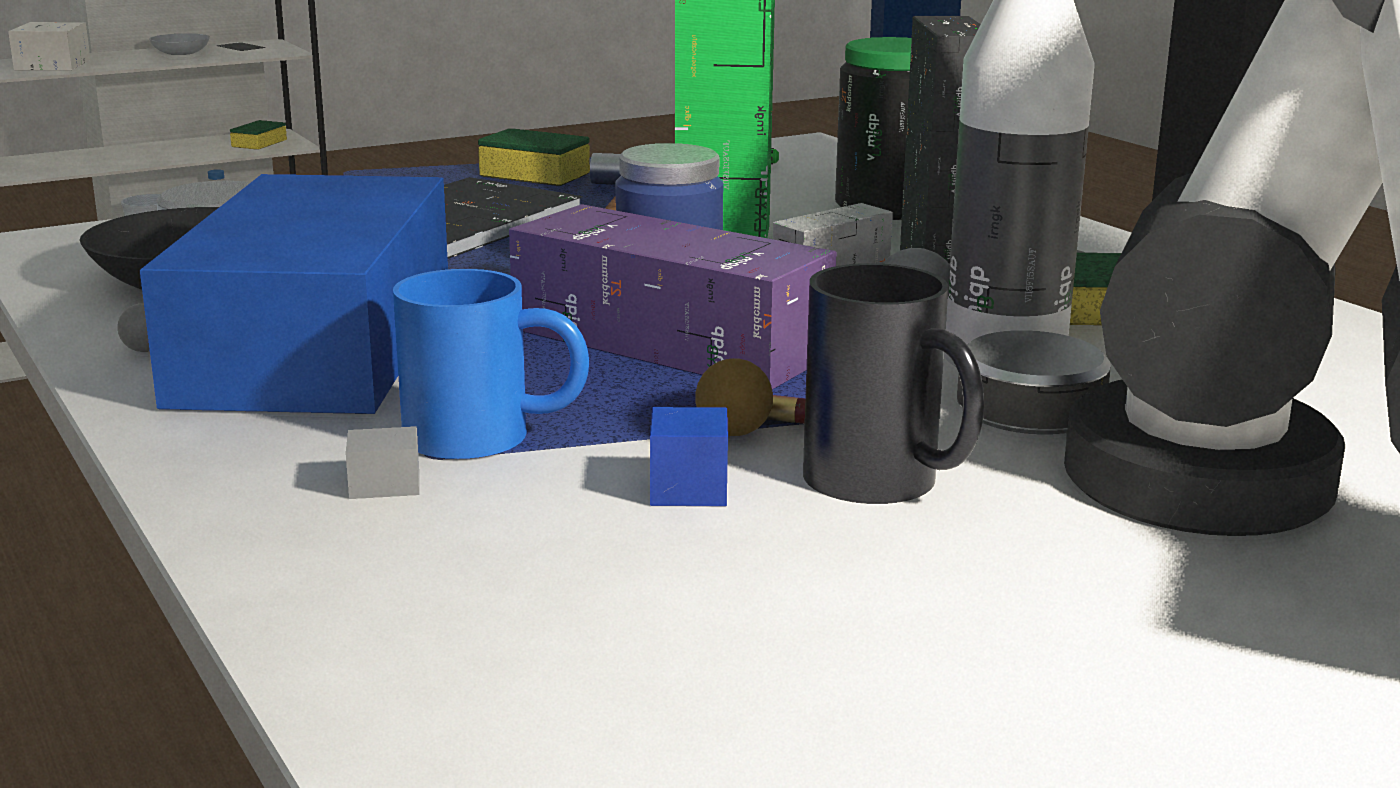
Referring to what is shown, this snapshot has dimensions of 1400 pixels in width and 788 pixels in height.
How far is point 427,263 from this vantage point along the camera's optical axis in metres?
1.046

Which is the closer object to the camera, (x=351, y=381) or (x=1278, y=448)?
(x=1278, y=448)

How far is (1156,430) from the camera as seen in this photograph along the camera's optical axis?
2.634ft

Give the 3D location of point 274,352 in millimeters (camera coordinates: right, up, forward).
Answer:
(-239, 23, 901)

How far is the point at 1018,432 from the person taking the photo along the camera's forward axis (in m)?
0.899

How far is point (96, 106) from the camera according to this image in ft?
10.045

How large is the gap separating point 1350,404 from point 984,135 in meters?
0.267

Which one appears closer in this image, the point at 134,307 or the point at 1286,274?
the point at 1286,274

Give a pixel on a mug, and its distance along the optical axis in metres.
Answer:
[472, 361], 0.837 metres

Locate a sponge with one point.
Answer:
(534, 156)

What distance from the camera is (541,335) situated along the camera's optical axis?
1.039m

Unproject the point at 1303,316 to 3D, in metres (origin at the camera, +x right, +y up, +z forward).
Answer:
(0.277, 0.036, 0.736)

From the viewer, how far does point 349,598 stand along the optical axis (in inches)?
28.09

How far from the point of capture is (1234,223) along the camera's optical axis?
73.3cm

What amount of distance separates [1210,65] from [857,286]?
183.6 cm

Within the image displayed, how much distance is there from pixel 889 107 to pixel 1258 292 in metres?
0.585

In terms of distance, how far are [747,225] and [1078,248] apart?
0.260 meters

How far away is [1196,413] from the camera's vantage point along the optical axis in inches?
30.29

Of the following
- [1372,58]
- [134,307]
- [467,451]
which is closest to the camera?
[1372,58]
